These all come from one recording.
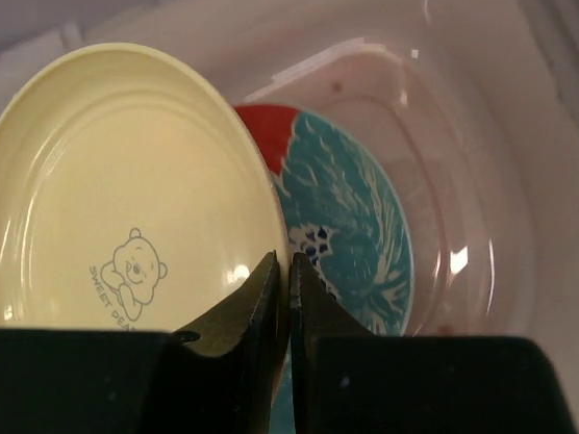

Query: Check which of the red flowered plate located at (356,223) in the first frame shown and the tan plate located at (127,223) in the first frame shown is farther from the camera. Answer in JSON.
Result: {"answer": "red flowered plate"}
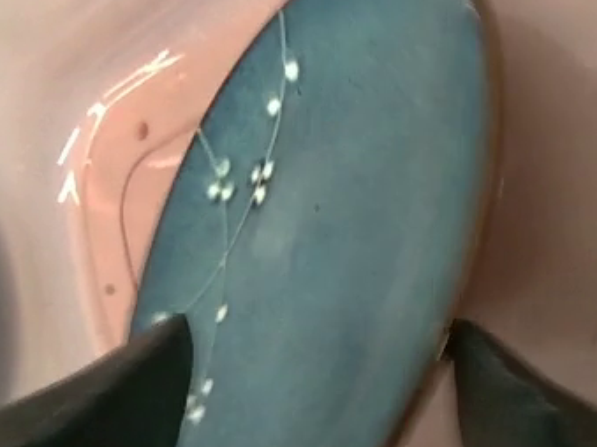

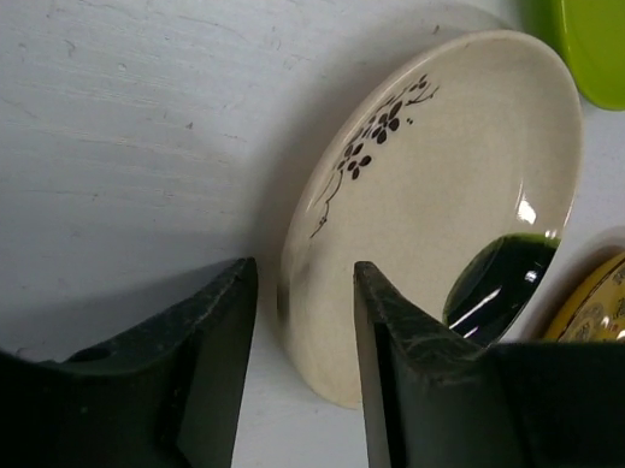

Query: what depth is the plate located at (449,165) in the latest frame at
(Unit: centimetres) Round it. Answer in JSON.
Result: {"answer_cm": 18}
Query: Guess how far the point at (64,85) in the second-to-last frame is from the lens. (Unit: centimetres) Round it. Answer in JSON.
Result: {"answer_cm": 38}
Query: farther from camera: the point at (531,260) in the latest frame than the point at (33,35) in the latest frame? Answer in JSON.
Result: {"answer": true}
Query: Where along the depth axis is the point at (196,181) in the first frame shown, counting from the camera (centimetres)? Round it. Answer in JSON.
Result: {"answer_cm": 17}
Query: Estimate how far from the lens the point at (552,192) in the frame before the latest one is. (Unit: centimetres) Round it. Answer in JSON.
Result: {"answer_cm": 23}
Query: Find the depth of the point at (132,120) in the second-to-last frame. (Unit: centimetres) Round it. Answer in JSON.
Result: {"answer_cm": 35}
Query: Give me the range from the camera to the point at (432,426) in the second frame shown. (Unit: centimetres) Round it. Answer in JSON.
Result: {"answer_cm": 25}
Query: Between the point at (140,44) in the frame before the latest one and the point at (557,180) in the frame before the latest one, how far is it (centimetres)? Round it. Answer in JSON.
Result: {"answer_cm": 21}
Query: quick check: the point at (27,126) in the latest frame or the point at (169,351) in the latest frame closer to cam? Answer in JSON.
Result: {"answer": "point at (169,351) in the latest frame"}
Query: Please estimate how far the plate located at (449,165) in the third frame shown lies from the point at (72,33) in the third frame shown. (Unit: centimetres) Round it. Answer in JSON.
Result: {"answer_cm": 13}
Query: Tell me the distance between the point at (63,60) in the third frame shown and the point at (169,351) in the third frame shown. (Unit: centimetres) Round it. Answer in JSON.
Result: {"answer_cm": 7}
